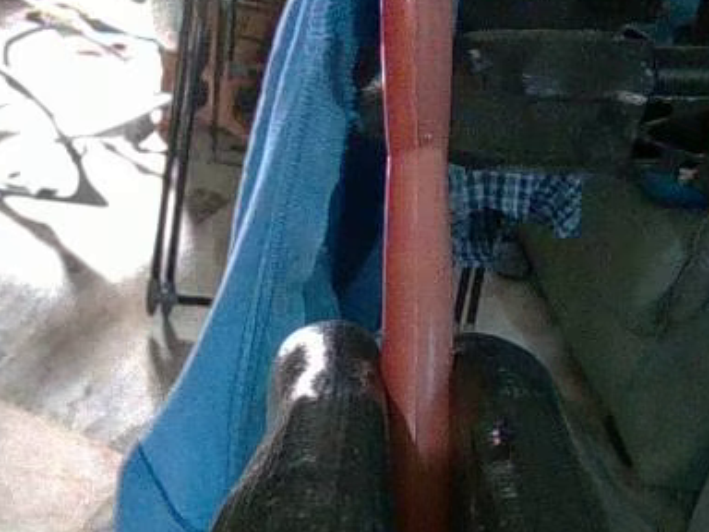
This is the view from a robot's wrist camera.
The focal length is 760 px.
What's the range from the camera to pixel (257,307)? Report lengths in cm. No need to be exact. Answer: 15cm
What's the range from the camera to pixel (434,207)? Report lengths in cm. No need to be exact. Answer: 9cm
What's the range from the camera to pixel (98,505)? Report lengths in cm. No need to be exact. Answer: 96cm
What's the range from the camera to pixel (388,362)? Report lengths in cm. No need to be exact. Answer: 8cm
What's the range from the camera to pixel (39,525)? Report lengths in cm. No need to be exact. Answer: 92cm
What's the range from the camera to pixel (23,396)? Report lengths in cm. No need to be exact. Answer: 110cm
